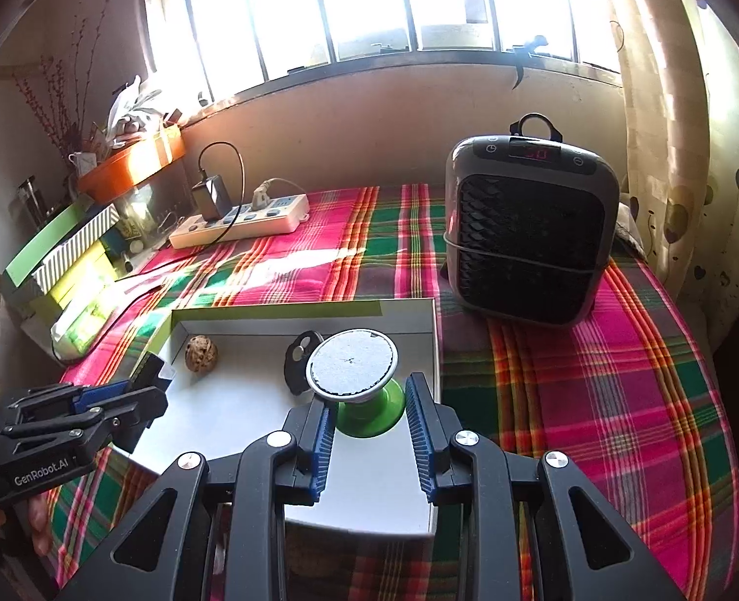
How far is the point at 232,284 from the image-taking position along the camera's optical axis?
0.321 m

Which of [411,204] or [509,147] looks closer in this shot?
[509,147]

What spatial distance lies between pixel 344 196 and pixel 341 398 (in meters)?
0.413

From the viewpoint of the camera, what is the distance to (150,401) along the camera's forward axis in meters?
0.134

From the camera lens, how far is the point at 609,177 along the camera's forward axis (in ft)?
0.397

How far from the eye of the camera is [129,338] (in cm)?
28.6

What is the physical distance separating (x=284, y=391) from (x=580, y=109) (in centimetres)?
58.2

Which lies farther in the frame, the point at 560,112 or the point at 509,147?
the point at 560,112

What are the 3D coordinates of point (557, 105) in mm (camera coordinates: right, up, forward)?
(310, 322, 346)

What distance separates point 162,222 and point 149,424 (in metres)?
0.550

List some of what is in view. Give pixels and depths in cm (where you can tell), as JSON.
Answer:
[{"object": "grey heater", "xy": [528, 240], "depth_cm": 16.5}, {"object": "curtain", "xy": [689, 182]}, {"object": "plaid tablecloth", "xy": [591, 392], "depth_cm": 15.9}]

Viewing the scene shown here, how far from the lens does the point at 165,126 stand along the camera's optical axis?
440 mm

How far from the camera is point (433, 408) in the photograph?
9.3 centimetres

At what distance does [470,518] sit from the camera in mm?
52

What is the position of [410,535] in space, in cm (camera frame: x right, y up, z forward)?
(2.2, -12.3, 12.2)

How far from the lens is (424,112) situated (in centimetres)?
42.4

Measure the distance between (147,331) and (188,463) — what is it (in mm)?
312

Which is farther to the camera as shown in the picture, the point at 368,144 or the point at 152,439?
the point at 368,144
